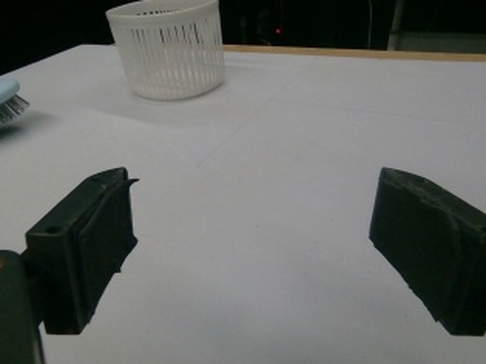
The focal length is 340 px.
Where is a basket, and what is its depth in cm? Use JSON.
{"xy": [164, 28], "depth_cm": 33.3}
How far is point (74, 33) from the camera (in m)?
1.386
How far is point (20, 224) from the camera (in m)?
0.240
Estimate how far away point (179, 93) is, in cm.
37.8
